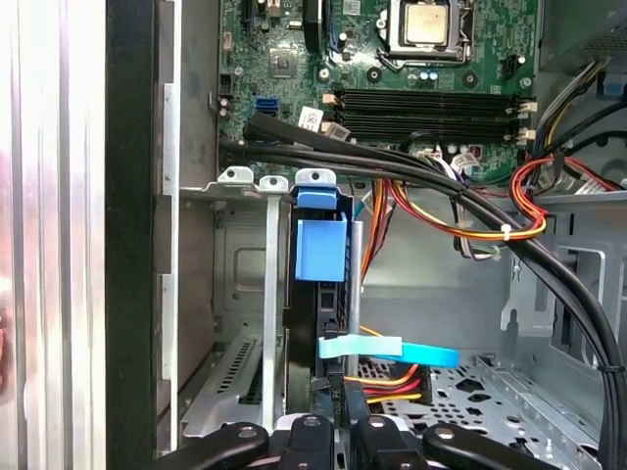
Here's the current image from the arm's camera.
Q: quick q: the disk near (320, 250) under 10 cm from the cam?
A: no
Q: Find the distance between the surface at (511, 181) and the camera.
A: Roughly 27.5 cm from the viewpoint.
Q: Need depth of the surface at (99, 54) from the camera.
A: That's 31.5 cm.
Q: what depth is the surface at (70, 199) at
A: About 32.1 cm.
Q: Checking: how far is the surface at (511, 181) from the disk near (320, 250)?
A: That's roughly 18.2 cm.
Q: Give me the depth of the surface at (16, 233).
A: About 32.2 cm.
